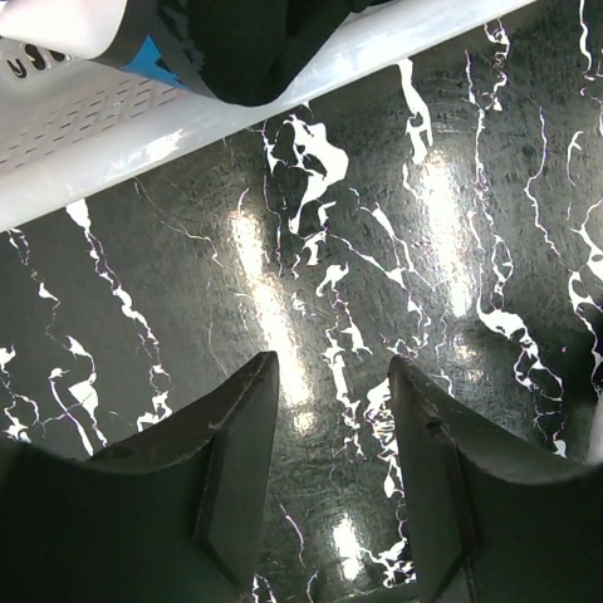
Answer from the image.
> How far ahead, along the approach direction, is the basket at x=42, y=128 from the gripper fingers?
It's 9.0 centimeters.
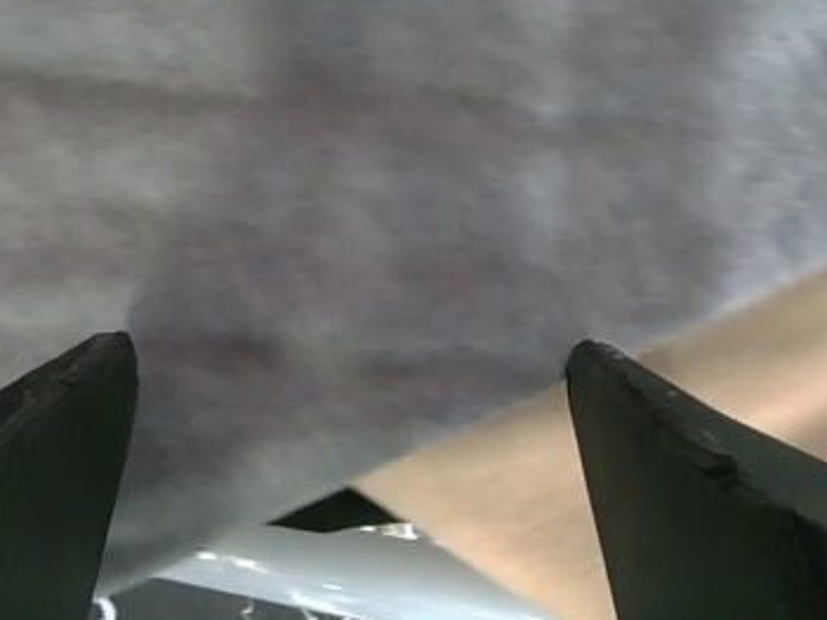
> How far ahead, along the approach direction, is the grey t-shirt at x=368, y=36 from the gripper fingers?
It's 4.3 centimeters.
